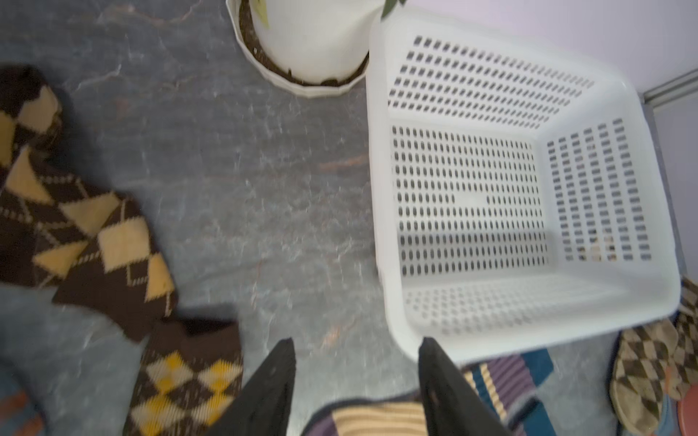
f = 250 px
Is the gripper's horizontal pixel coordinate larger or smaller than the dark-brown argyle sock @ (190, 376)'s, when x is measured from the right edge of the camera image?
smaller
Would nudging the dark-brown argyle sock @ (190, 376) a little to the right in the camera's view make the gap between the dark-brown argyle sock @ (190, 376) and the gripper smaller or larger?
smaller
